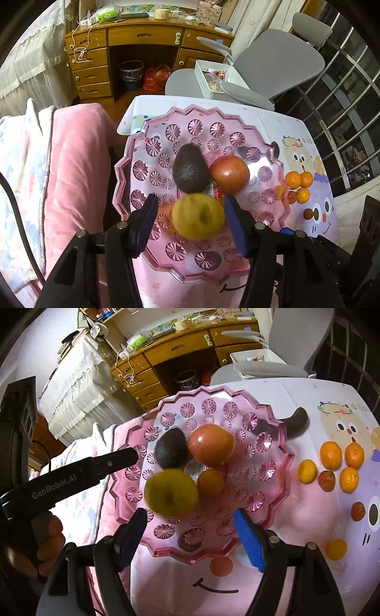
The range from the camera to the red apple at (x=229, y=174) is 211mm.
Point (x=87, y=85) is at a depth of 857mm.
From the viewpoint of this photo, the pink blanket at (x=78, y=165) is 347mm away.
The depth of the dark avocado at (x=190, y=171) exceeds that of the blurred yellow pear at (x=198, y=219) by 41mm.
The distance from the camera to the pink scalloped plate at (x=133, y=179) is 185mm.
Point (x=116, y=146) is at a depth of 629mm.
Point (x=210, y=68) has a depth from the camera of 743mm.
